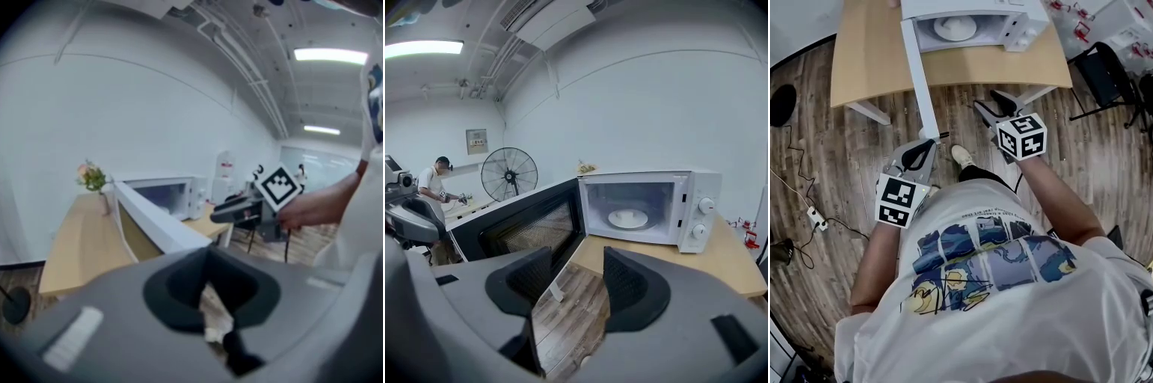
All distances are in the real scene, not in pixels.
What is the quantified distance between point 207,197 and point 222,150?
2.933ft

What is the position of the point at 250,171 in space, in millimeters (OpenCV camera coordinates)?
(1580, -545, 2776)

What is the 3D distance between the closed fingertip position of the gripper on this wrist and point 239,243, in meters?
1.800

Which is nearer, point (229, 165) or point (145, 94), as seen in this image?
point (145, 94)

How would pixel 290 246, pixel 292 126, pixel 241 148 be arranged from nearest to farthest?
pixel 290 246
pixel 241 148
pixel 292 126

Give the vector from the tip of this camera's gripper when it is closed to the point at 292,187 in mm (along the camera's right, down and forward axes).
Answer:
(150, -59, 42)

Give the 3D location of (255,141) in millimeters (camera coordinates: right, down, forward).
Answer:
(1671, -1359, 2599)

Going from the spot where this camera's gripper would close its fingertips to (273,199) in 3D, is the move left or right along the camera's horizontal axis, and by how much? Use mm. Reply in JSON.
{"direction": "right", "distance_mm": 119}

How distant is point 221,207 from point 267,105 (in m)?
3.179

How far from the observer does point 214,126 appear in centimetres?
163.4

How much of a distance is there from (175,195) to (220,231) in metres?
0.319

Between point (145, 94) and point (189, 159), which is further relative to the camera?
point (189, 159)

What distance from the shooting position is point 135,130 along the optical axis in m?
1.021

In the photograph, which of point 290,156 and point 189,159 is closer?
point 189,159

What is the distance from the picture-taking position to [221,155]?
1823mm

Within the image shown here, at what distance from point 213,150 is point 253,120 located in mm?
1789

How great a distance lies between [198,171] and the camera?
5.488 ft

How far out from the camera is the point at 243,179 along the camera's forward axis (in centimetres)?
262.6

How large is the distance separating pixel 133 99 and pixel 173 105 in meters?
0.464

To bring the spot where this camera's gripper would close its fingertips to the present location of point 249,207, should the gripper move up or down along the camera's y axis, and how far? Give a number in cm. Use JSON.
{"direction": "up", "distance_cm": 2.3}

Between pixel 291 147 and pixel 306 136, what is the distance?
0.861m

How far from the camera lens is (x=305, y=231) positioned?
1807 millimetres

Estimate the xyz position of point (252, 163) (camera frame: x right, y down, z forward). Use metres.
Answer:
(1.652, -0.779, 2.760)

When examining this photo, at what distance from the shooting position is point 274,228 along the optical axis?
0.186 metres

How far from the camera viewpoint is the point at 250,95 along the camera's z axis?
6.782 ft

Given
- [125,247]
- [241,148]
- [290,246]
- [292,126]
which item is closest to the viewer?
[125,247]

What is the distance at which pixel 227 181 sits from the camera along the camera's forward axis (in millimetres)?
1760
